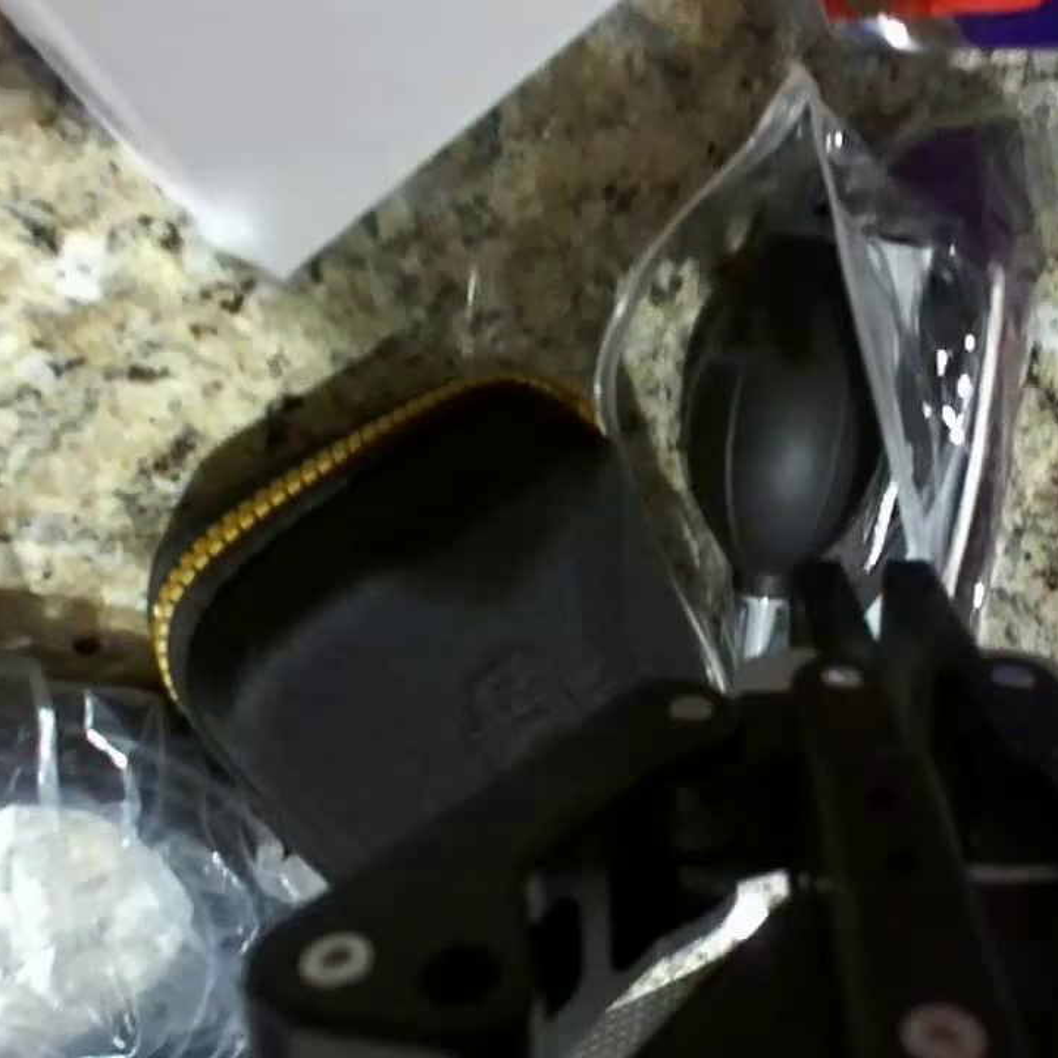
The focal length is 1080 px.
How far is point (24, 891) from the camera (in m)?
0.212
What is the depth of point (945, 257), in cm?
24.6
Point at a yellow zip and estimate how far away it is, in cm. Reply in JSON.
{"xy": [241, 519], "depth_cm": 19.8}
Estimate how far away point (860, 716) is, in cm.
11.8
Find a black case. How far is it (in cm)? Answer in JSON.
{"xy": [418, 604], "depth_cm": 20.8}
